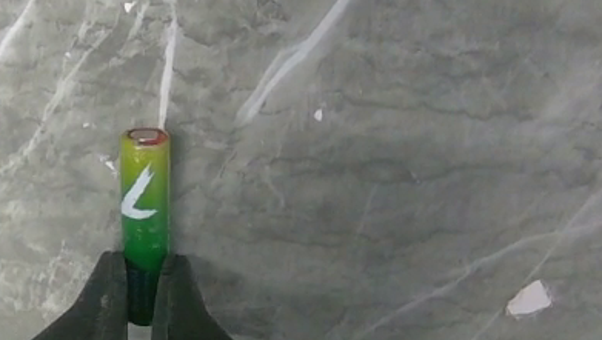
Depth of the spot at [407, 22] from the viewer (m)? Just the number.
0.138
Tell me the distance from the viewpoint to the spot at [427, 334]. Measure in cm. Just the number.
16.6
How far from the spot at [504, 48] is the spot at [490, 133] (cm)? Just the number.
1.8
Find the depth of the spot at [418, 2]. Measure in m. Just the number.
0.137
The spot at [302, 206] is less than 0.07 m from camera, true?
no
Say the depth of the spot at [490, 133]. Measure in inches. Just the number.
5.9
